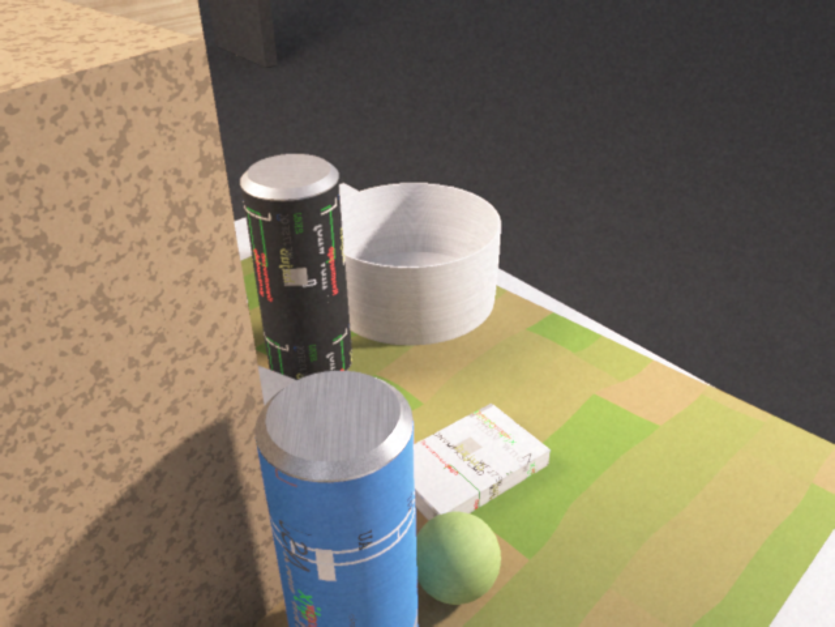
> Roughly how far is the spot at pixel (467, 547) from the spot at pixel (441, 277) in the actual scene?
approx. 20 centimeters
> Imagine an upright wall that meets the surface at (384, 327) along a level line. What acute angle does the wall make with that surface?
approx. 3°
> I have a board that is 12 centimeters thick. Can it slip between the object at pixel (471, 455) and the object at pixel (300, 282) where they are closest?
no
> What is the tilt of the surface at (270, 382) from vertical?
approx. 90°
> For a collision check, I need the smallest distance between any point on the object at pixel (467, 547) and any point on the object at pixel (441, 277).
approx. 16 centimeters
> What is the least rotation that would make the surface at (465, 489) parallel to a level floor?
approx. 1°
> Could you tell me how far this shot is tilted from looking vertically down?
approx. 55°
